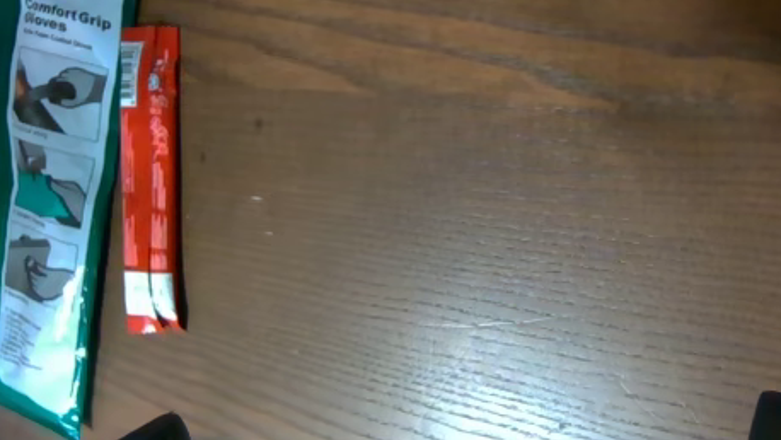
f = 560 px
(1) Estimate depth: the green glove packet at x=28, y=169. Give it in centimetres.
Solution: It's about 29.5 cm away.
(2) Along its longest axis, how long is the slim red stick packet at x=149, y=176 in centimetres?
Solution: 15.6 cm.
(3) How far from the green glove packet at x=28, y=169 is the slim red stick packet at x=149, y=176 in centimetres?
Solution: Looks like 7.9 cm.
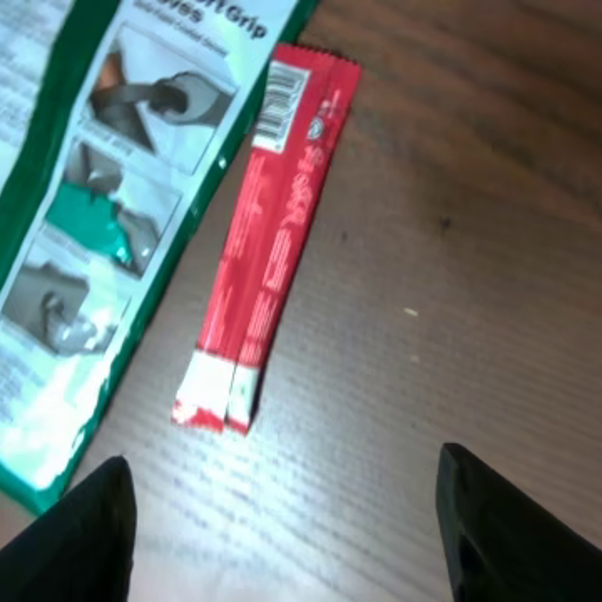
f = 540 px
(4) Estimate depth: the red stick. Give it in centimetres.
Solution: It's about 21.0 cm away.
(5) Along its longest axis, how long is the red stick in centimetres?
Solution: 15.4 cm.
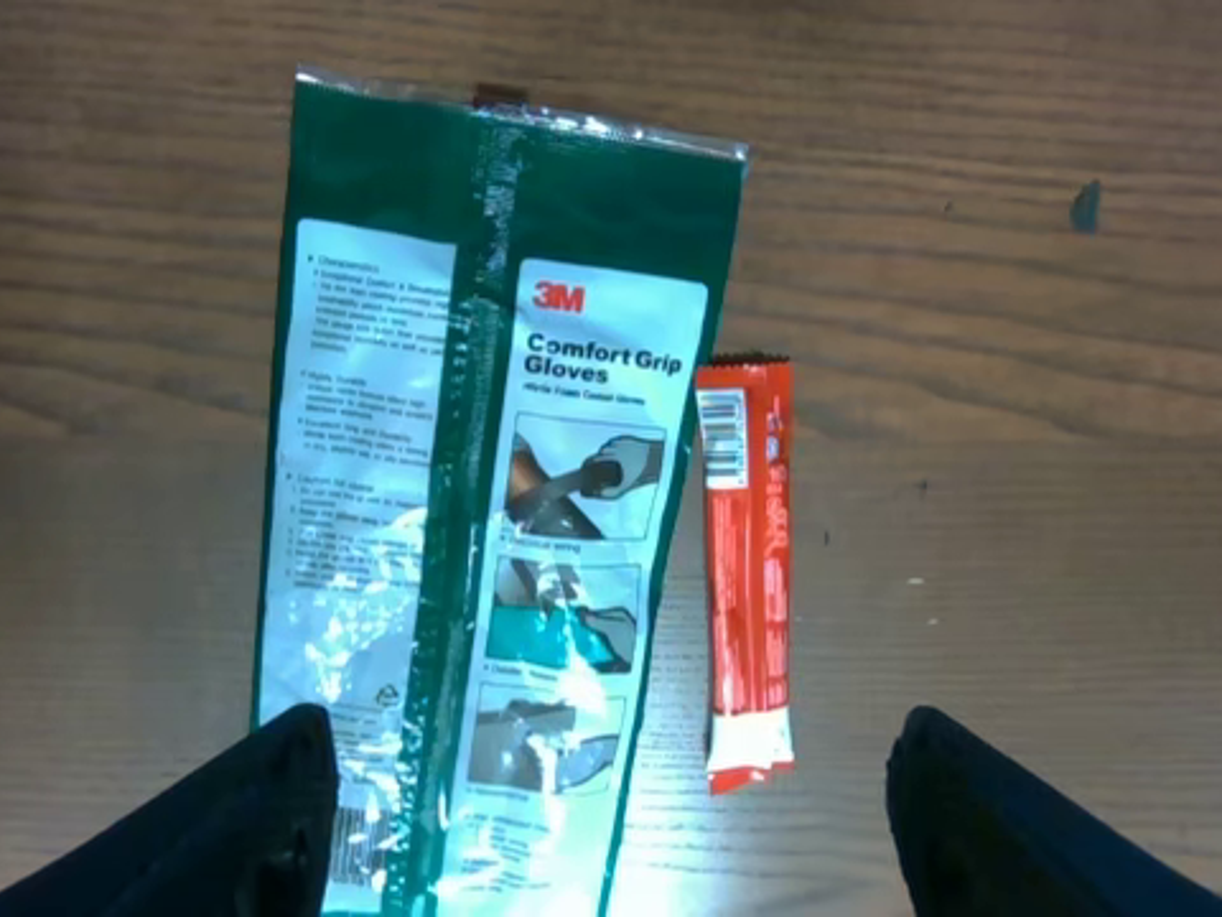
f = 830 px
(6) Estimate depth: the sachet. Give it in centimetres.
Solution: It's about 28.4 cm away.
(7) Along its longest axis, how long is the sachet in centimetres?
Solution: 15.8 cm.
